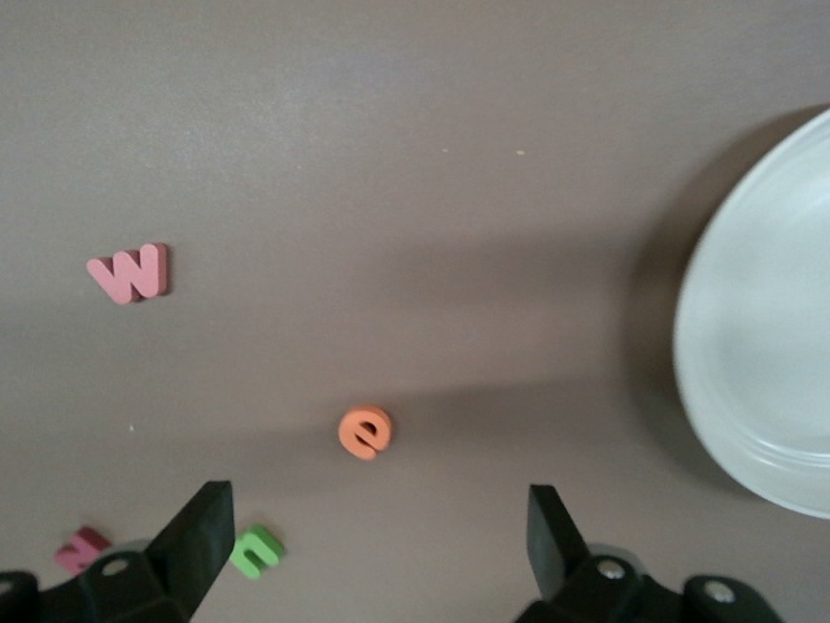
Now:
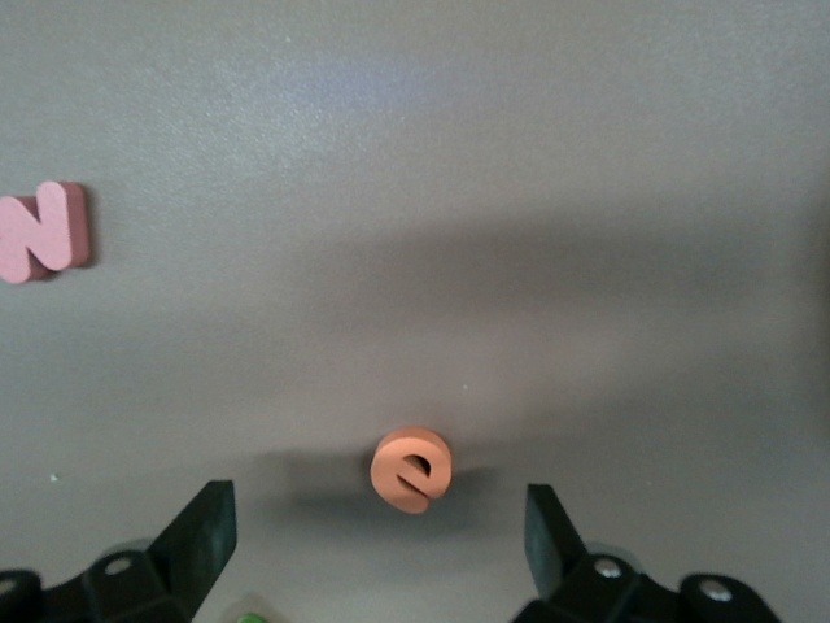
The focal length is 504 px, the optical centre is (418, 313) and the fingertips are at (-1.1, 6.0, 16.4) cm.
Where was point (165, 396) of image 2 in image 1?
[208, 379]
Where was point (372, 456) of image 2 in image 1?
[339, 422]
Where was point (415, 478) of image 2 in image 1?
[367, 436]
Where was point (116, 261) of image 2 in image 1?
[184, 291]
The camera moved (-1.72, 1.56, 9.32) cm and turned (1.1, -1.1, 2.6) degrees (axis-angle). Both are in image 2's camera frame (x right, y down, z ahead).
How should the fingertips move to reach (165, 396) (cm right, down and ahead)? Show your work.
In image 1: (208, 379)
Lens distortion: small
Without the rotation = (208, 379) rotated by (-1.1, 1.1, -2.6) degrees = (222, 398)
Shift in x = 222 − 165 = 57 px
Pixels from centre = 222 − 418 = -196 px
Depth = (focal length × move right − pixels from centre × move ahead) ÷ shift = (504 × (-1.72) − (-196) × 9.32) ÷ 57 = (-866.88 − (-1826.72)) ÷ 57 = 959.84 ÷ 57 = 16.8 cm
Right of the camera = (x − centre x) × depth ÷ focal length = (165 − 418) × 16.8 ÷ 504 = -8.4 cm
Down from the camera = (y − centre y) × depth ÷ focal length = (396 − 313) × 16.8 ÷ 504 = 2.8 cm
Offset = (right, down, depth) − fingertips = (-8.4, 2.8, 16.8) − (-1.1, 6.0, 16.4) = (-7.3, -3.2, 0.4) cm
Between the fingers? no
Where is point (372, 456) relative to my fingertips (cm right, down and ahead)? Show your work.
In image 1: (339, 422)
Lens distortion: small
Without the rotation = (339, 422) rotated by (-1.1, 1.1, -2.6) degrees = (354, 435)
Shift in y = 435 − 456 = -21 px
Pixels from centre = 435 − 313 = 122 px
Depth = (focal length × move down − pixels from centre × move ahead) ÷ shift = (504 × 1.56 − 122 × 9.32) ÷ (-21) = (786.24 − 1137.04) ÷ (-21) = -350.8 ÷ (-21) = 16.7 cm
Right of the camera = (x − centre x) × depth ÷ focal length = (372 − 418) × 16.7 ÷ 504 = -1.5 cm
Down from the camera = (y − centre y) × depth ÷ focal length = (456 − 313) × 16.7 ÷ 504 = 4.7 cm
Offset = (right, down, depth) − fingertips = (-1.5, 4.7, 16.7) − (-1.1, 6.0, 16.4) = (-0.4, -1.3, 0.3) cm
Between the fingers? maybe
